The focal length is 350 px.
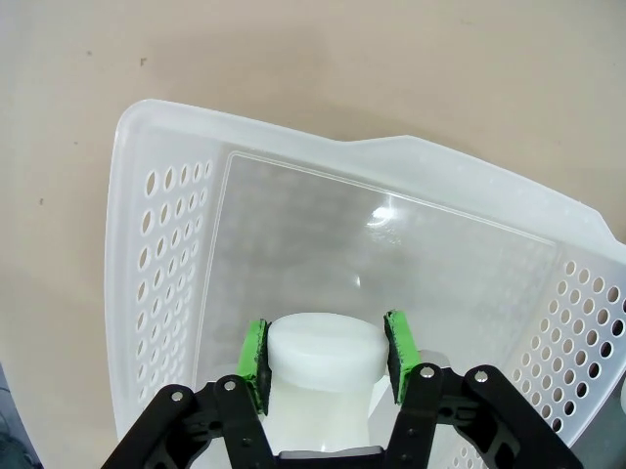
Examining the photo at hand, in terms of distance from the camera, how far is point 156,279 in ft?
0.386

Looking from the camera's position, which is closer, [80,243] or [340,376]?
[340,376]

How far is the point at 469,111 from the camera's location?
0.484ft

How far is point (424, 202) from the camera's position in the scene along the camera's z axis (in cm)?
15.9

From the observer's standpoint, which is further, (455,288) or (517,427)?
(455,288)

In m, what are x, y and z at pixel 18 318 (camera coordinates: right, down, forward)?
(-0.205, 0.055, 0.181)

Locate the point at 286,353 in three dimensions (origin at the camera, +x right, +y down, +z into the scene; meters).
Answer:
(-0.010, 0.044, 0.131)

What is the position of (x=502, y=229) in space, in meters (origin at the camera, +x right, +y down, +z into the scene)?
(0.096, -0.005, 0.162)

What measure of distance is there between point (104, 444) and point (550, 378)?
31.6 cm

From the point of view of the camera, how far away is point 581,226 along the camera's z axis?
8.6 centimetres

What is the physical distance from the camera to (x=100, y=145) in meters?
0.150

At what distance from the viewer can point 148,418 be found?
3.29 inches

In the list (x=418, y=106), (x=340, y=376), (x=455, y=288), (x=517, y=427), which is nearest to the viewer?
(x=517, y=427)

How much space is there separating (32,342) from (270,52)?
242mm

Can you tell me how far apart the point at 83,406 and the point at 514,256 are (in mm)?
303

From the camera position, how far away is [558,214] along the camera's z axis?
85 mm

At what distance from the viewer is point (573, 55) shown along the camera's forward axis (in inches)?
5.32

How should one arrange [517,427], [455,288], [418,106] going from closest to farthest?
[517,427] → [418,106] → [455,288]

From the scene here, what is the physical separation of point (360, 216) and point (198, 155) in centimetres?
7.7

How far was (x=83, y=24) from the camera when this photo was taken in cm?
13.0

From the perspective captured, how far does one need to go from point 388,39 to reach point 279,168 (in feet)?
0.253

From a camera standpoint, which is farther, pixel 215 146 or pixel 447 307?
pixel 447 307

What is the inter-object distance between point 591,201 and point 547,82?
0.074 meters
